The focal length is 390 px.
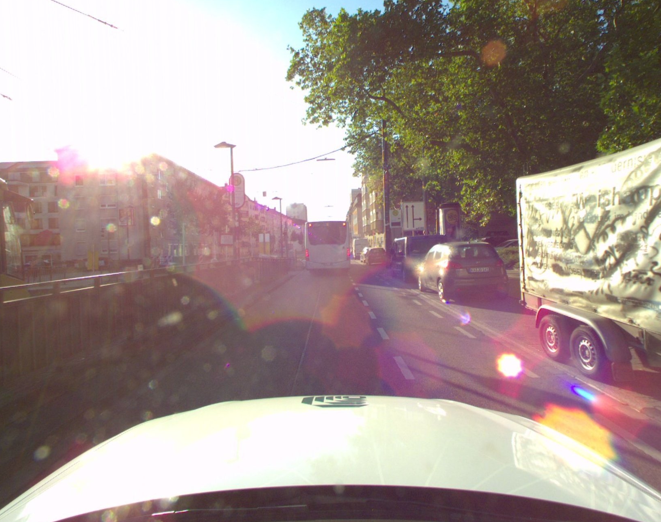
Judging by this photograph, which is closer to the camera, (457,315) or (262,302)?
(457,315)

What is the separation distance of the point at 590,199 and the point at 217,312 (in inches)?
289

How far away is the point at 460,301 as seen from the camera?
10640 millimetres

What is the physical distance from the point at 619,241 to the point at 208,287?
7599mm

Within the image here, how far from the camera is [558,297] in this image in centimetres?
526

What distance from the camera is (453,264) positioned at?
10.5m

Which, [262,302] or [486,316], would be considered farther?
[262,302]

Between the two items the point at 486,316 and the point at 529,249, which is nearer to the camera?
the point at 529,249

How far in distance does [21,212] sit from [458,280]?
950 centimetres

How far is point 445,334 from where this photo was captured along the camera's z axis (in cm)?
681

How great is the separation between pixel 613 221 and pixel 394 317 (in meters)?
5.06

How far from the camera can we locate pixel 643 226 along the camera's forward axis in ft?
12.2

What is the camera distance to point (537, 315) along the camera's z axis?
18.5 ft

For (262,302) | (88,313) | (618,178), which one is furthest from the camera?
(262,302)

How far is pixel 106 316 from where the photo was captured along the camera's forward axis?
5.00 m

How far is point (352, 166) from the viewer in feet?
120

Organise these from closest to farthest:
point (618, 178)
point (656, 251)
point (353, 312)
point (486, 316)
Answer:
point (656, 251) → point (618, 178) → point (486, 316) → point (353, 312)

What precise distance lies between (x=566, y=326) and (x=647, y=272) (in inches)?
55.8

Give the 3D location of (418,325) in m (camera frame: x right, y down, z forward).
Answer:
(1.70, 1.22, 7.75)

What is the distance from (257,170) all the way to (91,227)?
100ft

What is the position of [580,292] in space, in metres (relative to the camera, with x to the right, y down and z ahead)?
(2.99, 0.37, 4.78)

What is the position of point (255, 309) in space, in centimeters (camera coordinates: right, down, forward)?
(-193, 122, 1008)

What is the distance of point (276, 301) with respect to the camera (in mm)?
11655
